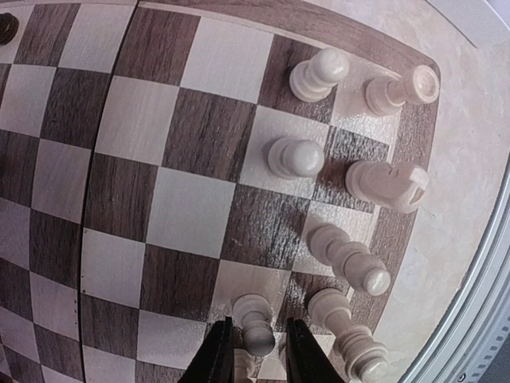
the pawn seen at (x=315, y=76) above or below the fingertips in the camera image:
above
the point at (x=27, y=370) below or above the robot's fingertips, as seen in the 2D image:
below
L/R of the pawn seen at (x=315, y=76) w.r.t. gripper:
right
